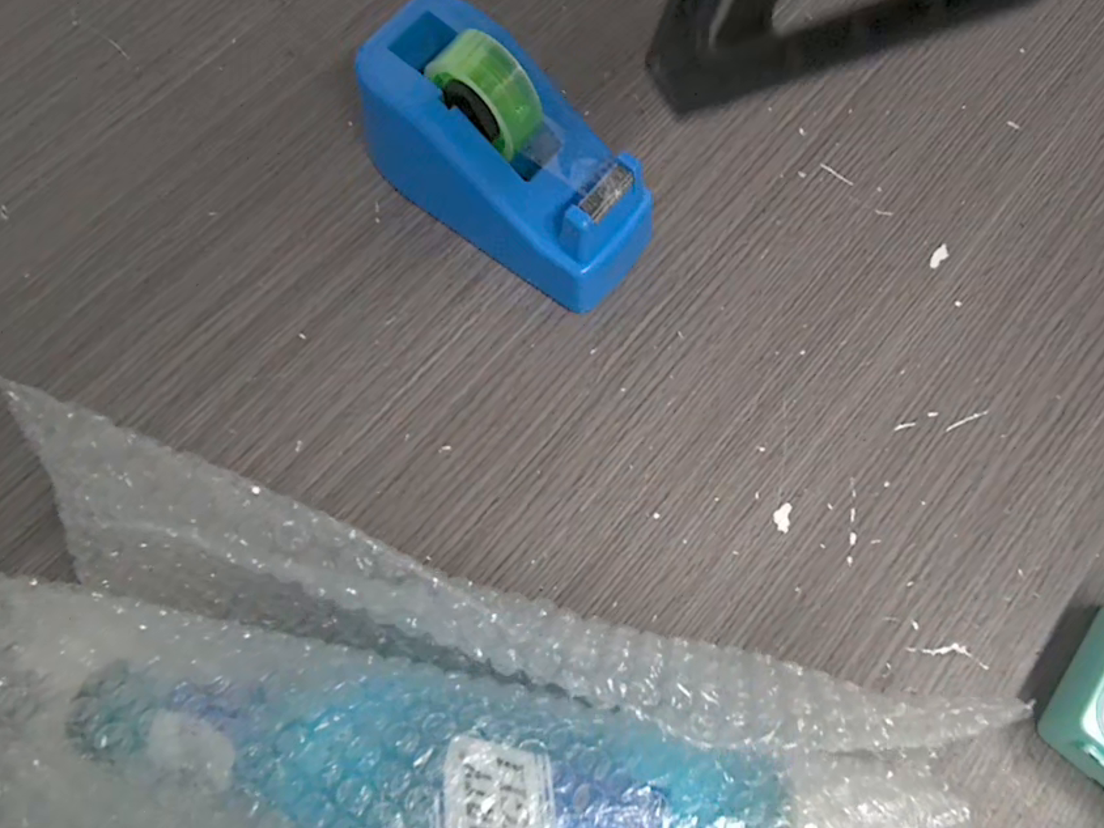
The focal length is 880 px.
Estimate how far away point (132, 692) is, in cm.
23.6
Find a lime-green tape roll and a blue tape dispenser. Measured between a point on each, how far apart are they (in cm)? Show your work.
Lime-green tape roll: pixel (474, 63), depth ~ 31.9 cm
Blue tape dispenser: pixel (483, 144), depth ~ 32.8 cm
Gap across the image ~ 2.4 cm
Depth gap = 32.8 - 31.9 = 0.9 cm
Straight-line distance = sqrt(gap across the image**2 + depth gap**2) = sqrt(2.4**2 + 0.9**2) = 2.6 cm
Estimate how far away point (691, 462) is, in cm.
34.4
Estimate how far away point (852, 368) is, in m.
0.365
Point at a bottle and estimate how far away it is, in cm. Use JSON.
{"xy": [431, 772], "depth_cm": 23.8}
